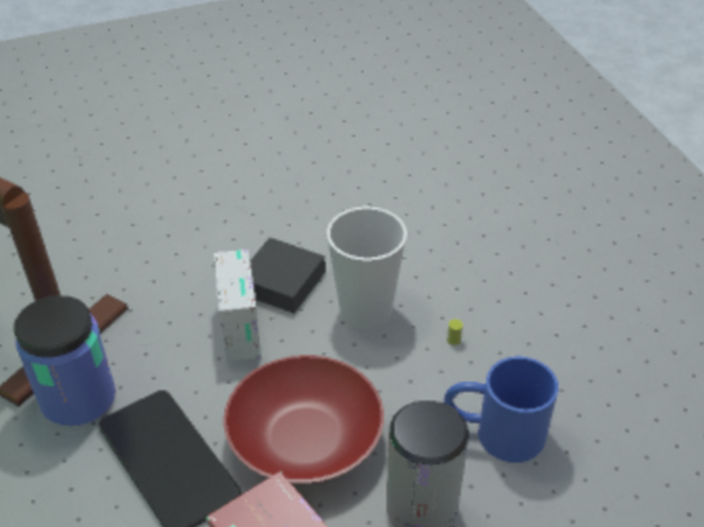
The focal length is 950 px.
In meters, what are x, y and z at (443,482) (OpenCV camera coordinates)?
(0.075, 0.180, 0.772)

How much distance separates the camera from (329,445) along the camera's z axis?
2.967 feet

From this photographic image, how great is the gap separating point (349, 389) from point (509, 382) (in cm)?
15.6

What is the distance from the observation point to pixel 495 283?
1.071 meters

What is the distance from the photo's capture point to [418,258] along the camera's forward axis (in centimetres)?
110.1

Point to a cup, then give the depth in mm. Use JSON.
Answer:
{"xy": [366, 276], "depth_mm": 950}

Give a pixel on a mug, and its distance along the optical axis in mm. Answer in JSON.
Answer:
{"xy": [509, 424], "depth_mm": 855}

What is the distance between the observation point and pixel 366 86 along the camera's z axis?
1.358 m

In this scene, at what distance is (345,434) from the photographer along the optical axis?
91.3cm

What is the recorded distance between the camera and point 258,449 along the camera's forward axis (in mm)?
896

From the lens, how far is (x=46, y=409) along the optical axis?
2.992ft

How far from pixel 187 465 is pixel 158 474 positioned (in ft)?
0.090

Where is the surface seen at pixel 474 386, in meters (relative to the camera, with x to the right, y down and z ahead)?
(0.113, 0.114, 0.872)

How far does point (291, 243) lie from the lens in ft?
3.672

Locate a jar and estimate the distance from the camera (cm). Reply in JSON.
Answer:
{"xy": [65, 359], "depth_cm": 86.1}
